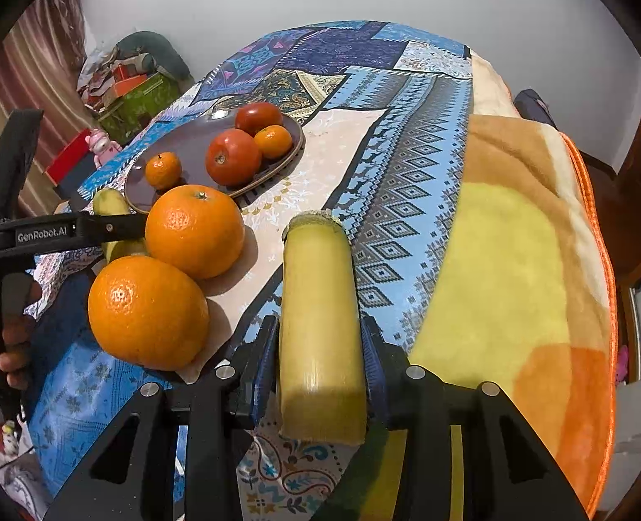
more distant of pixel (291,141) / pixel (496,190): pixel (291,141)
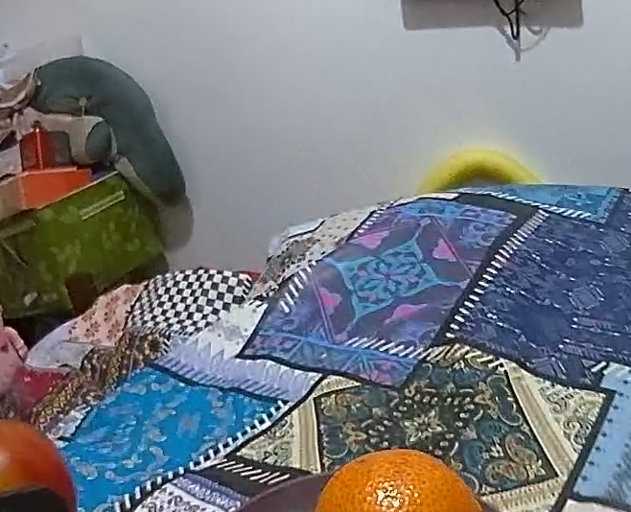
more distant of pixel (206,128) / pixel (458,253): pixel (206,128)
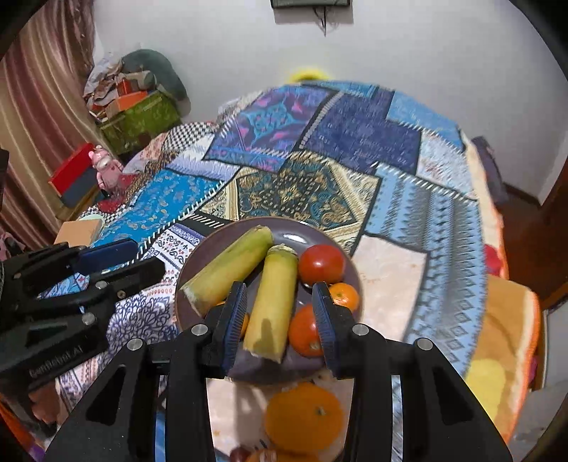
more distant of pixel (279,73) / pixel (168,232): pixel (279,73)
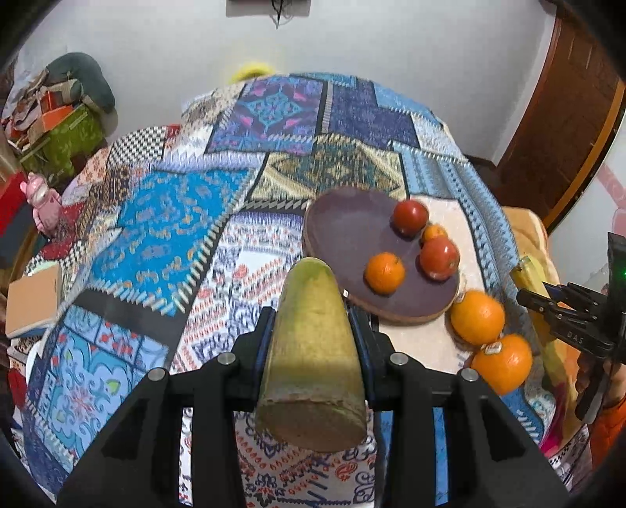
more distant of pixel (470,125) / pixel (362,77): pixel (470,125)
